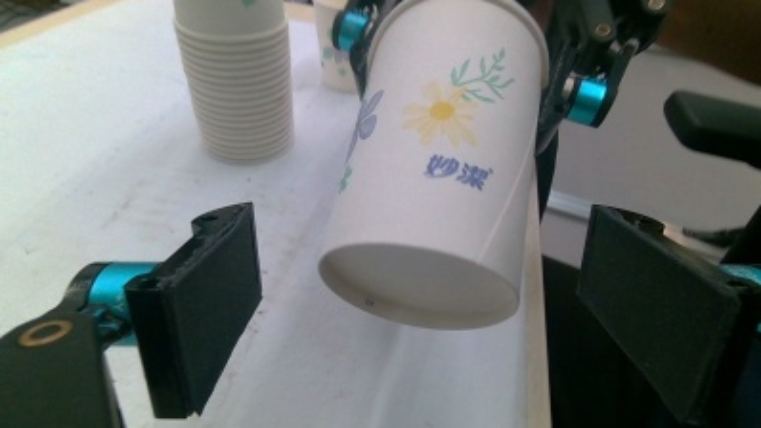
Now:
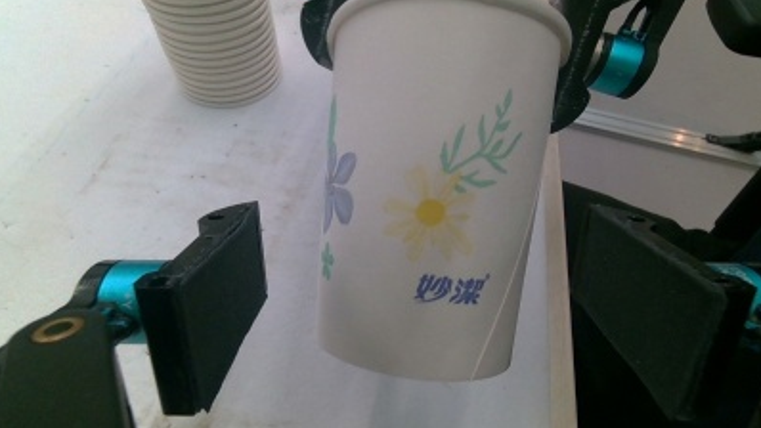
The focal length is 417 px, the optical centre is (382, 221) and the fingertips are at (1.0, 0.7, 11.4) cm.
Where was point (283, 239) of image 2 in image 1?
[284, 282]
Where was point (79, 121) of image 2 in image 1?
[107, 166]
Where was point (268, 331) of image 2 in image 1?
[261, 365]
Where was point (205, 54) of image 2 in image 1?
[230, 117]
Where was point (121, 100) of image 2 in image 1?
[148, 151]
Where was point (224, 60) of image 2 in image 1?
[246, 123]
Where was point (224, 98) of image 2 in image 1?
[241, 156]
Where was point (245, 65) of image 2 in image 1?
[264, 129]
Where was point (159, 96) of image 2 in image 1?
[183, 151]
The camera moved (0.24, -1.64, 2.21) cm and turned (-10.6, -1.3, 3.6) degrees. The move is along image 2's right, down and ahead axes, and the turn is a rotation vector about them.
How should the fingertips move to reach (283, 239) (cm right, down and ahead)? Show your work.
Match in image 1: (284, 282)
Lens distortion: small
Corrected for the turn = (284, 282) rotated by (10.6, 1.3, -3.6) degrees = (297, 210)
Parallax in y = 210 - 239 = -29 px
Pixels from centre = 210 - 221 = -11 px
Depth = (focal length * move down - pixels from centre * move ahead) / parallax = (417 * (-1.64) - (-11) * 2.21) / (-29) = (-683.88 - (-24.31)) / (-29) = -659.57 / (-29) = 22.7 cm
Right of the camera = (x - centre x) * depth / focal length = (283 - 382) * 22.7 / 417 = -5.4 cm
Down from the camera = (y - centre y) * depth / focal length = (239 - 221) * 22.7 / 417 = 1.0 cm
From the fingertips = (right, down, depth) - fingertips = (-5.4, 1.0, 22.7) - (1.0, 0.7, 11.4) = (-6.4, 0.3, 11.3) cm
Is that point where the fingertips would close? no
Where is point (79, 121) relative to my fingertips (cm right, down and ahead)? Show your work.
Match in image 1: (107, 166)
Lens distortion: small
Corrected for the turn = (107, 166) rotated by (10.6, 1.3, -3.6) degrees = (105, 104)
Parallax in x = 105 - 79 = 26 px
Pixels from centre = 105 - 382 = -277 px
Depth = (focal length * move right - pixels from centre * move ahead) / parallax = (417 * 0.24 - (-277) * 2.21) / 26 = (100.08 - (-612.17)) / 26 = 712.25 / 26 = 27.4 cm
Right of the camera ~ -20.2 cm
Down from the camera ~ -6.7 cm
From the fingertips = (right, down, depth) - fingertips = (-20.2, -6.7, 27.4) - (1.0, 0.7, 11.4) = (-21.2, -7.4, 16.0) cm
Is that point where the fingertips would close? no
